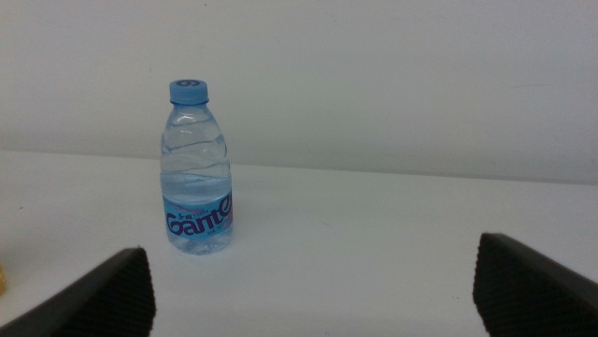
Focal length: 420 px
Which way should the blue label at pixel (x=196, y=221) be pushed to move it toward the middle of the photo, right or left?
right

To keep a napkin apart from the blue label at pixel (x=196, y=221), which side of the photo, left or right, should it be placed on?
right

